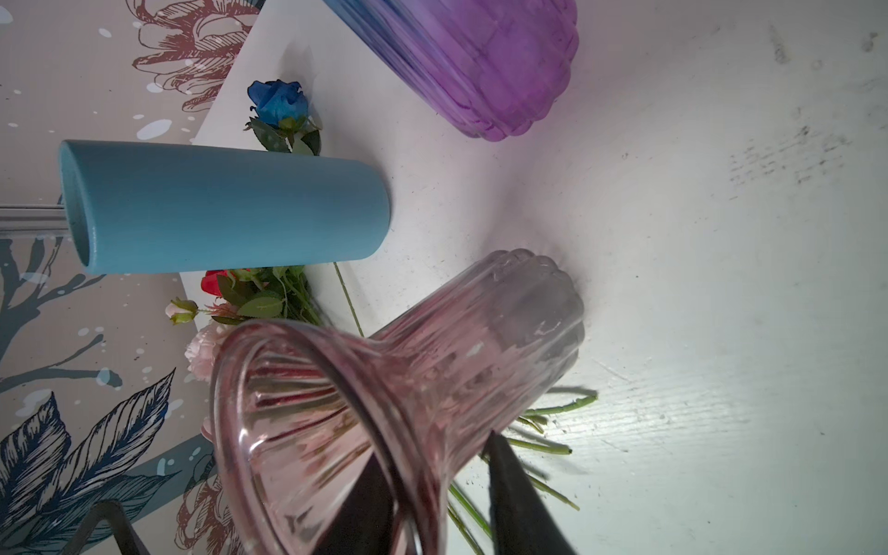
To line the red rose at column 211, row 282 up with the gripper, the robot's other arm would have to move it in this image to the right.
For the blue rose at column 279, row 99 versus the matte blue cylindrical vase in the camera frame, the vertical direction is up.
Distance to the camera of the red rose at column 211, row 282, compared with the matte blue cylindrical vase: farther.
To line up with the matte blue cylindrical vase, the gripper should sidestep left.
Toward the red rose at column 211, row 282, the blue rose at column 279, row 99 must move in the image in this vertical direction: down.
